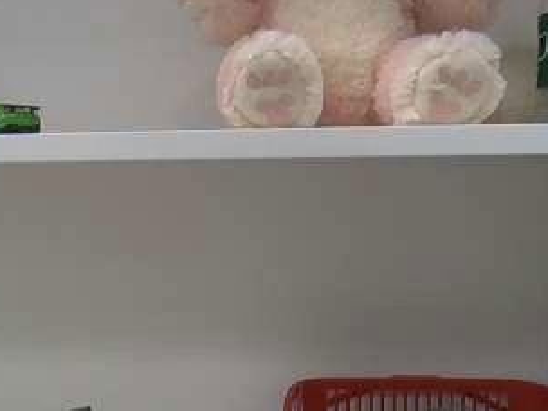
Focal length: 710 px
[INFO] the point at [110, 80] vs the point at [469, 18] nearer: point at [469, 18]
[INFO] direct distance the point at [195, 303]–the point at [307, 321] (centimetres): 11.2
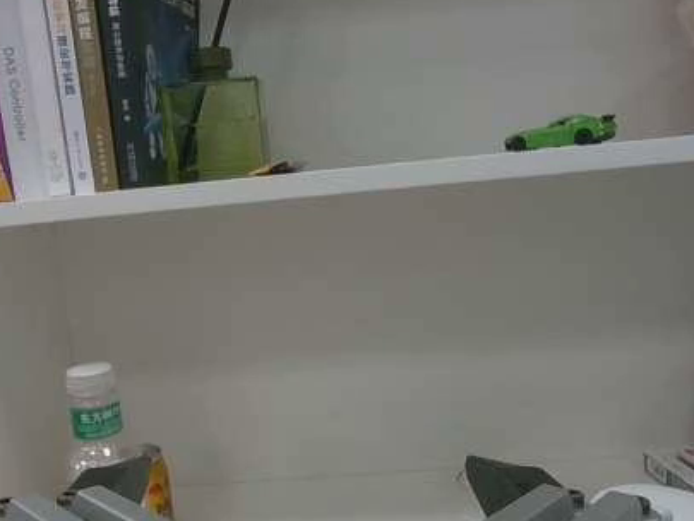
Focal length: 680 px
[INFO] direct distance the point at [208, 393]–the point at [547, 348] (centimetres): 38.4
